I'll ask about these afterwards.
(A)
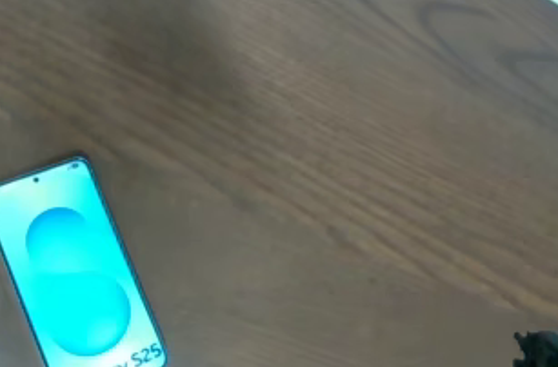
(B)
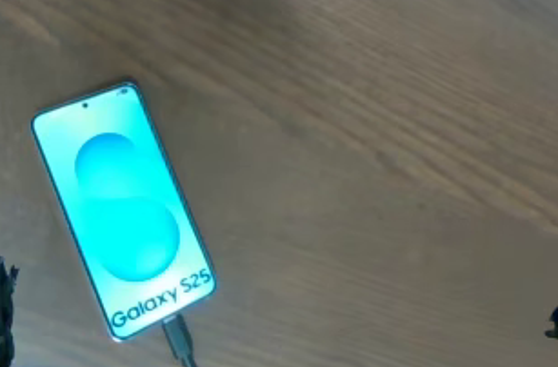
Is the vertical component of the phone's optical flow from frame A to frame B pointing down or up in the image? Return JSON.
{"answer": "up"}
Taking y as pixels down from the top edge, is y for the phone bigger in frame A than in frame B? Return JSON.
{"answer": "yes"}
